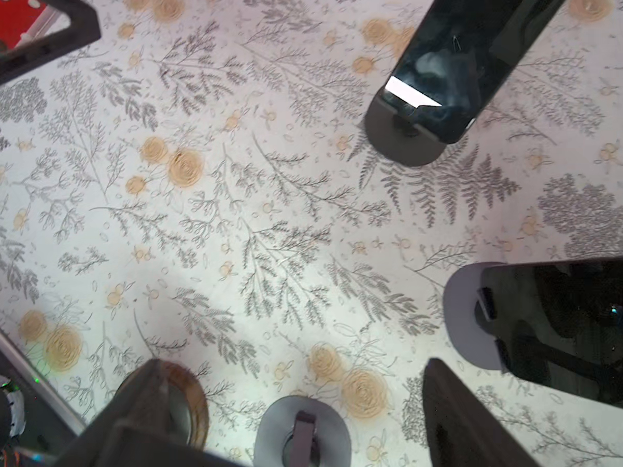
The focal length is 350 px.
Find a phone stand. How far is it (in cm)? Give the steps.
Location: (397, 139)
Endpoints: (367, 110), (429, 162)
Apparent size = sqrt((429 - 367)^2 + (162 - 110)^2) = 81 px
Physical size ≈ 7.8 cm
Distance = focal length * physical size / apparent size = 350 * 7.8 / 81 = 33.7 cm
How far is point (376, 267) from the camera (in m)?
0.33
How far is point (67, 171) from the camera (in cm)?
38.1
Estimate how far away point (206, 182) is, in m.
0.36
